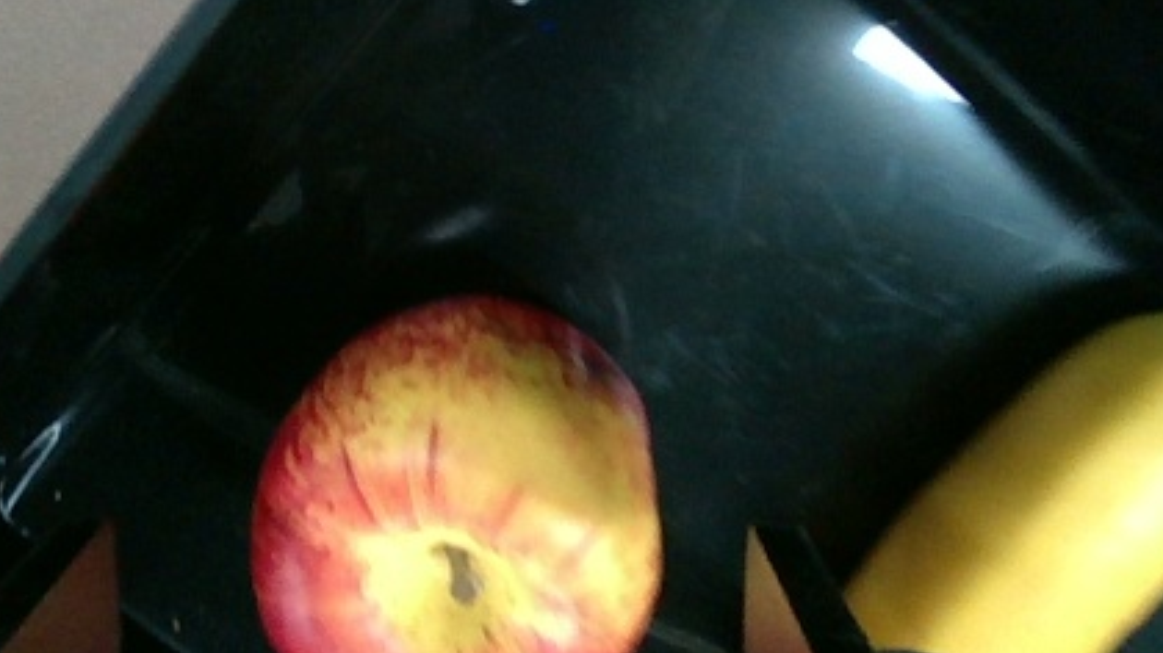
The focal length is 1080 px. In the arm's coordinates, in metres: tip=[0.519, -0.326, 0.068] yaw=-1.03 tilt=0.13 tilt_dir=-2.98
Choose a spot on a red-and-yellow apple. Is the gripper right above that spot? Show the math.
Red-and-yellow apple: at (458, 518)
Spot straight below the gripper: (435, 567)
Gap right in the picture ≈ 0.004 m
Gap up in the picture ≈ 0.008 m
Picture right, in the arm's axes = (cos(yaw), sin(yaw)) = (cos(-1.03), sin(-1.03)) = (0.515, -0.857)
Picture up, in the arm's axes = (-sin(yaw), cos(yaw)) = (0.857, 0.515)
Move = gap right × picture right + gap up × picture up = 0.004 × (0.515, -0.857) + 0.008 × (0.857, 0.515) = (0.009, 0.001) m
Goal = tip + move = (0.519, -0.326) + (0.009, 0.001) = (0.528, -0.325) m
Distance to move = √(0.009² + 0.001²) = 0.009 m
Lined up (within 0.02 m)? 0.009 < 0.02, so yes
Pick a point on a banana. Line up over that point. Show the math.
Banana: at (1086, 504)
Spot straight below the gripper: (435, 567)
Gap right in the picture ≈ 0.119 m
Gap up in the picture ≈ -0.007 m (measured parallel to the ground, though from here the point appears above the landing spot)
Picture right, in the arm's axes = (cos(yaw), sin(yaw)) = (cos(-1.03), sin(-1.03)) = (0.515, -0.857)
Picture up, in the arm's axes = (-sin(yaw), cos(yaw)) = (0.857, 0.515)
Move = gap right × picture right + gap up × picture up = 0.119 × (0.515, -0.857) + (-0.007) × (0.857, 0.515) = (0.055, -0.106) m
Goal = tip + move = (0.519, -0.326) + (0.055, -0.106) = (0.574, -0.432) m
Distance to move = √(0.055² + (-0.106)²) = 0.119 m
Lined up to begin with (within 0.02 m)? 0.119 ≥ 0.02, so no
